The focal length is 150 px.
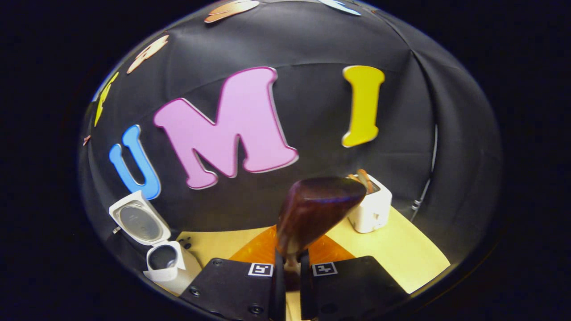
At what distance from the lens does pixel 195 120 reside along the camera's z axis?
28.6 centimetres

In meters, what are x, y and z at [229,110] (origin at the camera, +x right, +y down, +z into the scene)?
(-0.133, -0.145, 0.297)

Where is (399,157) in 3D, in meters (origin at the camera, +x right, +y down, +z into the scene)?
(0.463, -0.034, 0.451)

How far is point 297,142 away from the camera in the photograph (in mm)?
381

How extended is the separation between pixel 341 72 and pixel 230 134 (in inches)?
14.17

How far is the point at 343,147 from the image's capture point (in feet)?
1.403

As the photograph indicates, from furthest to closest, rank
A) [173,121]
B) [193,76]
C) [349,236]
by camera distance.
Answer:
[349,236] → [173,121] → [193,76]

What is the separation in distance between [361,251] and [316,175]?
33.7 centimetres

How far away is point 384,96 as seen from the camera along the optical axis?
35.2cm

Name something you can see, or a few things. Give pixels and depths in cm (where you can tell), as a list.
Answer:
- dark spoon bowl [312,209]: 5.7 cm
- cooker [167,263]
- holder [372,207]: 34.9 cm

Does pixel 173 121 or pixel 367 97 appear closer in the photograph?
pixel 173 121

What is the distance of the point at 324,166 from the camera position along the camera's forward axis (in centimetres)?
44.6

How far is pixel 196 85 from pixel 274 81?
0.648 feet

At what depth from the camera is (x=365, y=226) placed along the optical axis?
0.375 m

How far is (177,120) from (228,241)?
570 mm

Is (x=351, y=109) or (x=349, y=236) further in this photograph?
(x=349, y=236)

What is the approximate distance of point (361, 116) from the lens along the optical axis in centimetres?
37.9

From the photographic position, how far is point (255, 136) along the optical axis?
342 millimetres
